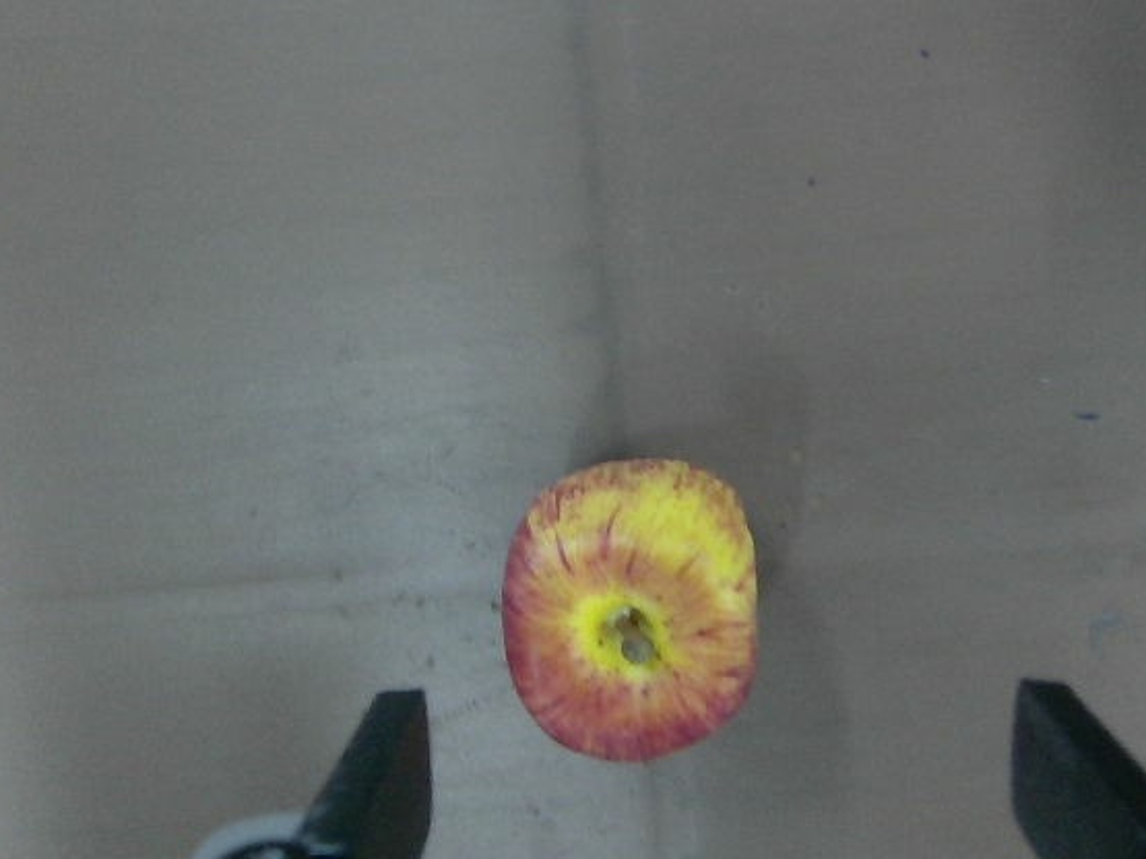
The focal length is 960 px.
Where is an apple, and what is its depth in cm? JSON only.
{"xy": [628, 585], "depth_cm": 21.4}
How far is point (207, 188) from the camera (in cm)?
28.0
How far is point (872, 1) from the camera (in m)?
0.272
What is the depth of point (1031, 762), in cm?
13.8
